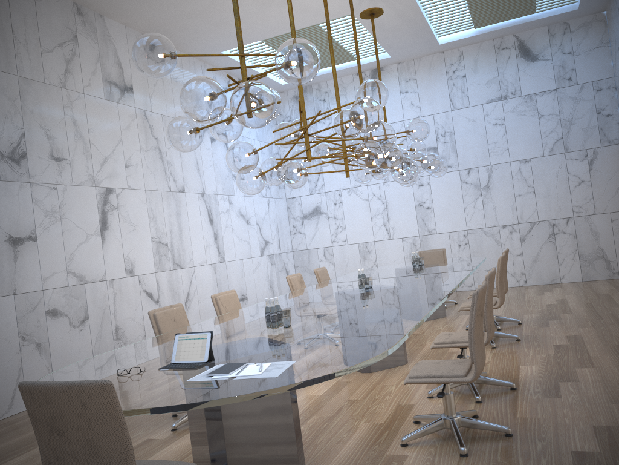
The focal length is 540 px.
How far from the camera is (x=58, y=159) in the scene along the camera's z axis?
662cm

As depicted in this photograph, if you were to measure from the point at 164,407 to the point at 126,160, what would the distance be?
6.23 meters

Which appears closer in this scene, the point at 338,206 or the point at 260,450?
the point at 260,450

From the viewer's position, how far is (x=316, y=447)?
3707 millimetres

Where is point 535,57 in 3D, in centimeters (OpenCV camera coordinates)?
(443, -343, 1051)

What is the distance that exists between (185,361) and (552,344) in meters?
4.35

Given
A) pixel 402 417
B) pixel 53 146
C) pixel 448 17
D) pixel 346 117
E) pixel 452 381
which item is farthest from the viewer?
pixel 448 17

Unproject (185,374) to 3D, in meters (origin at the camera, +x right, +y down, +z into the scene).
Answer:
(-0.61, 0.70, 2.66)

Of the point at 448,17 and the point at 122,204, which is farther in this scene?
the point at 448,17

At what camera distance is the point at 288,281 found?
23.8ft

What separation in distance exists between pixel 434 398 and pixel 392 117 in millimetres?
8214

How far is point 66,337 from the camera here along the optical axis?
21.0 ft

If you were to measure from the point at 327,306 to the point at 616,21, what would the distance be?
26.4 feet

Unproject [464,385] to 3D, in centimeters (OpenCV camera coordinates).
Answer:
(135, 133, 468)

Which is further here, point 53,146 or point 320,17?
point 320,17

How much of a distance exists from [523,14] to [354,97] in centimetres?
372

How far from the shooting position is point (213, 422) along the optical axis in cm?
293

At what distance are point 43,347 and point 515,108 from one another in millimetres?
9281

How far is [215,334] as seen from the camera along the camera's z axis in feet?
12.7

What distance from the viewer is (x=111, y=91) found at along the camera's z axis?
25.1 ft

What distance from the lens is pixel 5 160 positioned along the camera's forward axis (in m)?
5.93

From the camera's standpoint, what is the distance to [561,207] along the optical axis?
10421 millimetres

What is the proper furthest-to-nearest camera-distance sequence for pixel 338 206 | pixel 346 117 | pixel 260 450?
pixel 338 206 → pixel 346 117 → pixel 260 450
